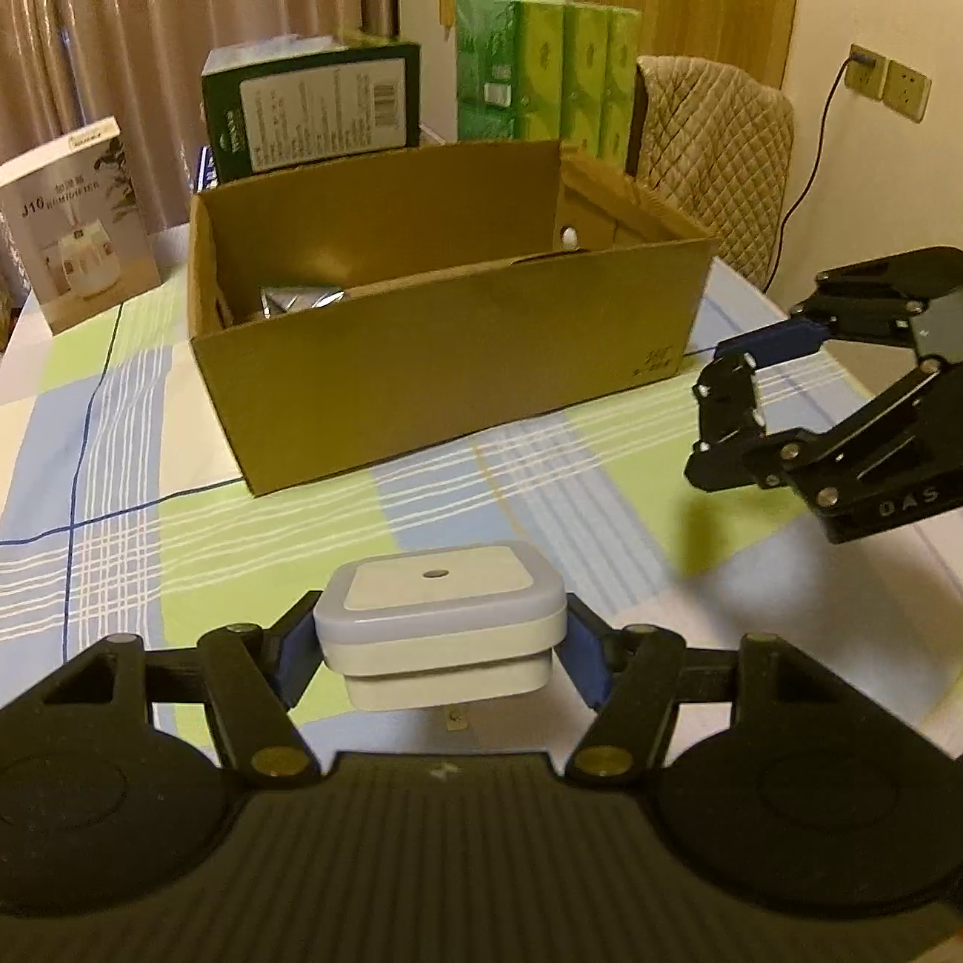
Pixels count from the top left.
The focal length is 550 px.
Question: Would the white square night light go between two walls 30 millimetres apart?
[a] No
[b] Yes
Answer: [a] No

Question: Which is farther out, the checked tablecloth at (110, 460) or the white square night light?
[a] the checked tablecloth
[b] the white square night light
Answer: [a] the checked tablecloth

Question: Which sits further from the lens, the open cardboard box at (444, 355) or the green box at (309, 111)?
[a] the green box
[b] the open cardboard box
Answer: [a] the green box

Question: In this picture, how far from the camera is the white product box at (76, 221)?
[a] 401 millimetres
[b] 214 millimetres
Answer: [a] 401 millimetres

